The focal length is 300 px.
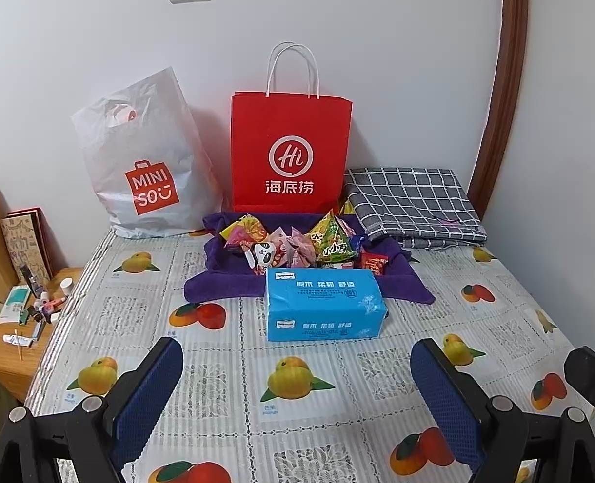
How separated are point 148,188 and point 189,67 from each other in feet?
0.874

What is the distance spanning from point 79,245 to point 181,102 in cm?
53.1

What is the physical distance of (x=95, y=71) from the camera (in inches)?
18.34

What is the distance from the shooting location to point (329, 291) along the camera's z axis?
38.0 cm

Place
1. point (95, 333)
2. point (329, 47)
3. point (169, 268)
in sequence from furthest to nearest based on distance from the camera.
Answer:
point (329, 47)
point (169, 268)
point (95, 333)

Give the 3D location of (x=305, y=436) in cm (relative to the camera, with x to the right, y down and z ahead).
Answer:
(0.8, 20.1, 26.3)

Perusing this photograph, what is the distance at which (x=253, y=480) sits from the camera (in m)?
0.217

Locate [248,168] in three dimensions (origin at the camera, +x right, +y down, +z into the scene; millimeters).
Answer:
(-92, -139, 558)

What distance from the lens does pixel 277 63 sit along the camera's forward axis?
1.792 feet

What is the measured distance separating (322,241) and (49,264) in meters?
0.773

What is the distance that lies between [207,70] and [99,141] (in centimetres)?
25.9

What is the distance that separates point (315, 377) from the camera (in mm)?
332

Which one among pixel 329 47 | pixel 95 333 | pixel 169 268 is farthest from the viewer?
pixel 329 47

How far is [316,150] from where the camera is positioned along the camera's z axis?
1.829 ft

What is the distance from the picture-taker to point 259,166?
56.0 centimetres

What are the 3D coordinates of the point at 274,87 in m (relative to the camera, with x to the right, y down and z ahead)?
(-0.049, -0.327, 0.576)

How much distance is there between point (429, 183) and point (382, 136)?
0.567ft

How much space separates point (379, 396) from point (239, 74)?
24.34 inches

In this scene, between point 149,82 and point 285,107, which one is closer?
point 149,82

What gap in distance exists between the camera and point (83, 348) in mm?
313

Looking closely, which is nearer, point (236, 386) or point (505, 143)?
point (236, 386)

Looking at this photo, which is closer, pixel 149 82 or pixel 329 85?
pixel 149 82

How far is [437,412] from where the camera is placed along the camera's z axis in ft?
0.263
